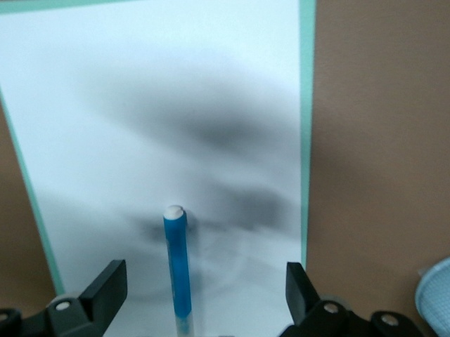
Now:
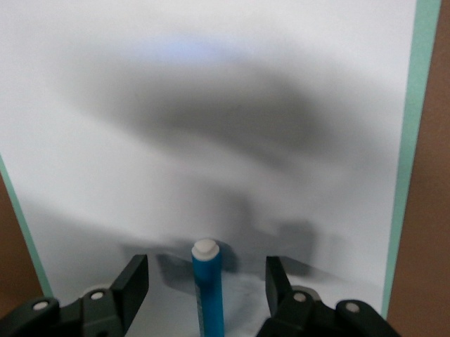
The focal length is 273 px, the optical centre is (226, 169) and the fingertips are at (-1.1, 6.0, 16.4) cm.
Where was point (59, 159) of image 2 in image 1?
[66, 150]
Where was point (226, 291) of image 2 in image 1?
[190, 248]
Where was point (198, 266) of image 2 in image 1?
[167, 230]
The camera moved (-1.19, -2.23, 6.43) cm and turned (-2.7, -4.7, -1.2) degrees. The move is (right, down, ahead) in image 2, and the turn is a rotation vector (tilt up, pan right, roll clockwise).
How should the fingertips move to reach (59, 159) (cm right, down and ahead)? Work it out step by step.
In image 1: (66, 150)
Lens distortion: small
Without the rotation = (66, 150) rotated by (2.7, 4.7, 1.2) degrees = (95, 135)
Disparity in x = 95 - 59 = 36 px
Pixels from centre = 95 - 226 = -131 px
Depth = (focal length · move right - pixels from centre · move ahead) / disparity = (273 · (-1.19) - (-131) · 6.43) / 36 = (-324.87 - (-842.33)) / 36 = 517.46 / 36 = 14.4 cm
Right of the camera = (x - centre x) · depth / focal length = (59 - 226) · 14.4 / 273 = -8.8 cm
Down from the camera = (y - centre y) · depth / focal length = (159 - 169) · 14.4 / 273 = -0.5 cm
From the fingertips = (right, down, depth) - fingertips = (-8.8, -0.5, 14.4) - (-1.1, 6.0, 16.4) = (-7.7, -6.5, -2.0) cm
Between the fingers? no
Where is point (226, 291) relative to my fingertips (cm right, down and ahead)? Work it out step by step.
In image 1: (190, 248)
Lens distortion: small
Without the rotation = (190, 248) rotated by (2.7, 4.7, 1.2) degrees = (211, 233)
Disparity in y = 233 - 291 = -58 px
Pixels from centre = 233 - 169 = 64 px
Depth = (focal length · move down - pixels from centre · move ahead) / disparity = (273 · (-2.23) - 64 · 6.43) / (-58) = (-608.79 - 411.52) / (-58) = -1020.31 / (-58) = 17.6 cm
Right of the camera = (x - centre x) · depth / focal length = (226 - 226) · 17.6 / 273 = 0.0 cm
Down from the camera = (y - centre y) · depth / focal length = (291 - 169) · 17.6 / 273 = 7.9 cm
From the fingertips = (right, down, depth) - fingertips = (0.0, 7.9, 17.6) - (-1.1, 6.0, 16.4) = (1.1, 1.9, 1.2) cm
Between the fingers? no
